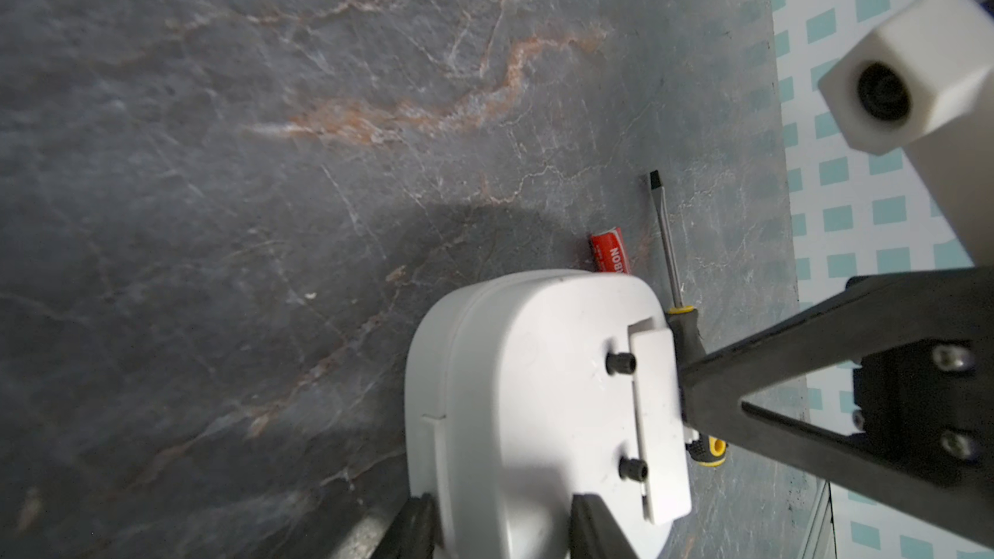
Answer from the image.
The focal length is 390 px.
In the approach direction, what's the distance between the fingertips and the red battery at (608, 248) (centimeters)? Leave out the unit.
10.3

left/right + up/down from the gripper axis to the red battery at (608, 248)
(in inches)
right: 2.0, up: 1.1

